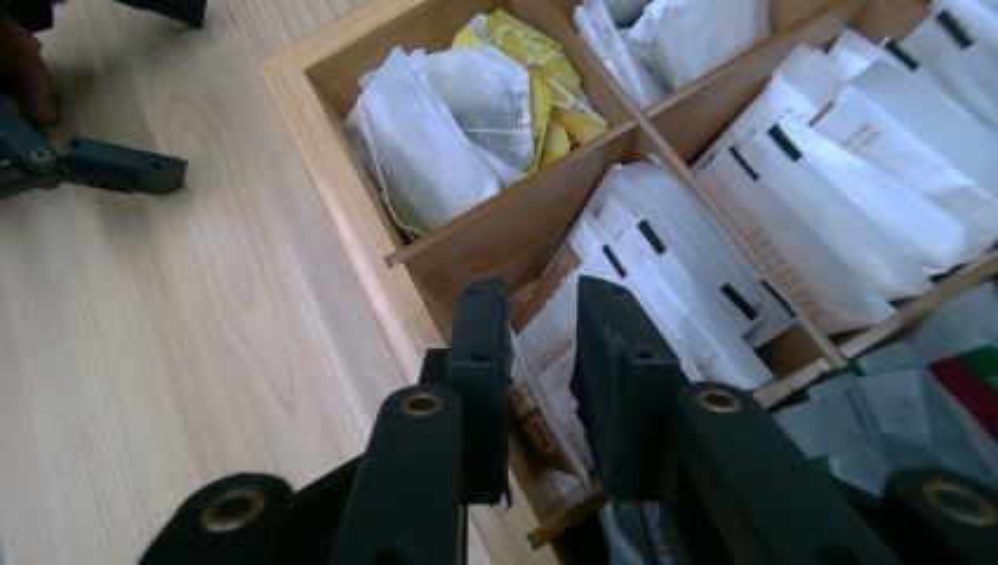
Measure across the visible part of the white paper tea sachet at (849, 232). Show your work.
True span ~ 4.7 cm
Edges: (764, 134), (906, 298)
Span in the image = sqrt((906 - 764)**2 + (298 - 134)**2) = 217 px
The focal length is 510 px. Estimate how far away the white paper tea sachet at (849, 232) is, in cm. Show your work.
Depth = focal length * true span / span in the image = 510 * 4.7 / 217 = 11.0 cm
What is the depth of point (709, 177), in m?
0.126
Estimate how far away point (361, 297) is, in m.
0.205
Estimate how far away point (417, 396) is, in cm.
7.1
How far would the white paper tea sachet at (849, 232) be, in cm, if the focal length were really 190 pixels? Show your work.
Depth = focal length * true span / span in the image = 190 * 4.7 / 217 = 4.1 cm
